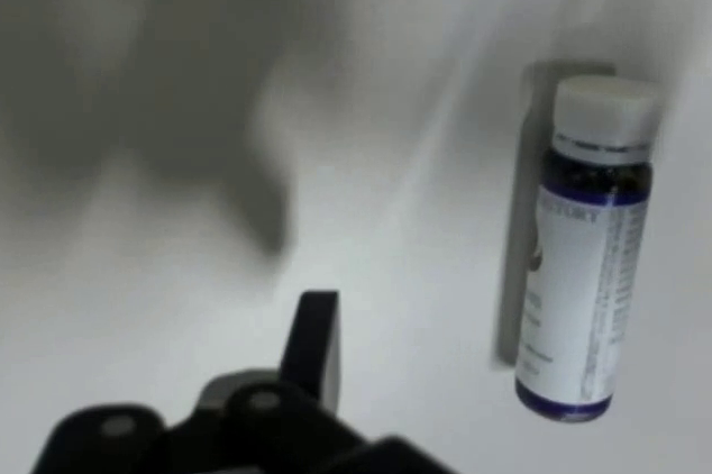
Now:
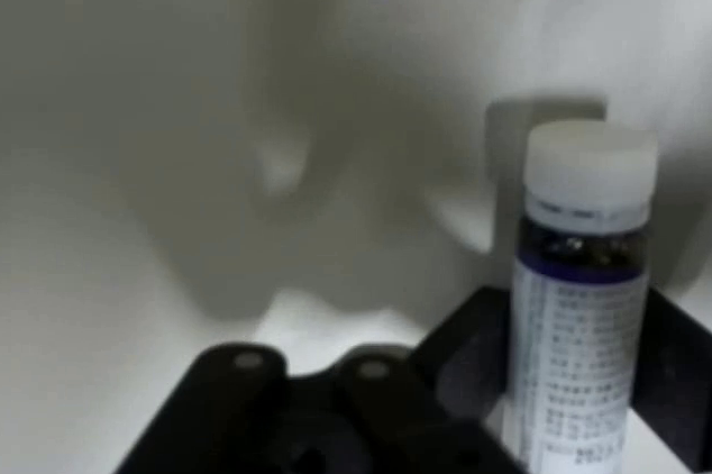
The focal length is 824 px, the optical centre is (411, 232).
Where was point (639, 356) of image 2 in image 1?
moved
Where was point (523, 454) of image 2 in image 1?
moved
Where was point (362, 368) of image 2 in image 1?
on the gripper
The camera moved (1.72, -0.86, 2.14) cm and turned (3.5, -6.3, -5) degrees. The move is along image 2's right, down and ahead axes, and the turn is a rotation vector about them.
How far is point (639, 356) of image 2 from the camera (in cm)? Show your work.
In image 1: it moved, so can't triangulate
Depth by eye ≈ 15.5 cm
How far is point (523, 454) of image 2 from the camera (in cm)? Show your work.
In image 1: it moved, so can't triangulate
Depth by eye ≈ 9.8 cm
